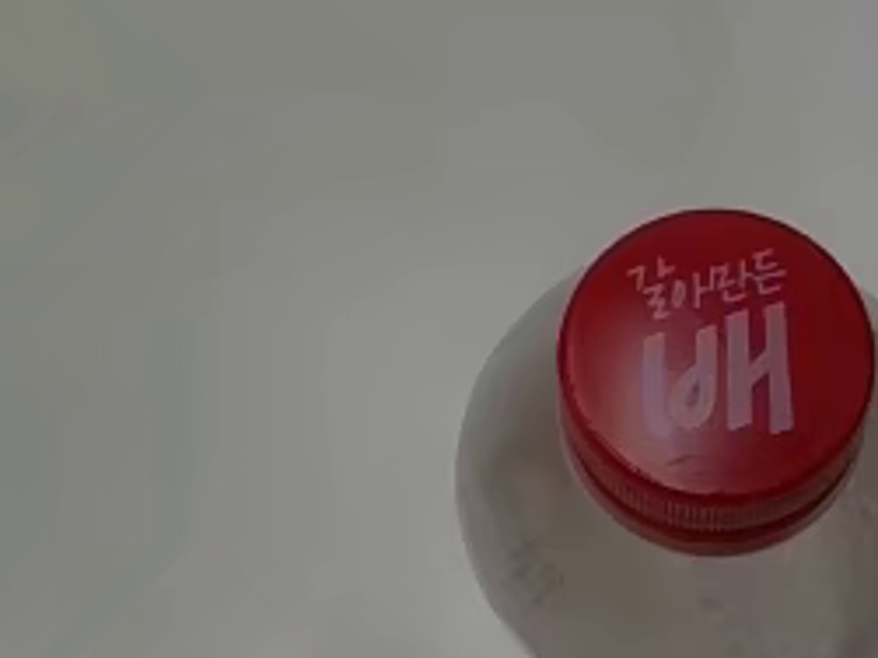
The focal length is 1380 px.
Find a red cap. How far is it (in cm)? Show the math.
Position in the image: (694, 376)
Edges: (715, 211), (715, 547)
Apparent size = 547 - 211 = 336 px
Real size ≈ 3.4 cm
Distance from the camera = focal length × real size / apparent size = 1380 × 3.4 / 336 = 14.0 cm
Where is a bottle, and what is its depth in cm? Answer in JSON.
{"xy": [711, 470], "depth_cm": 12.6}
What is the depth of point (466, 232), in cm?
36.1
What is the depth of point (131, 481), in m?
0.361
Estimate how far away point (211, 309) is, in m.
0.370
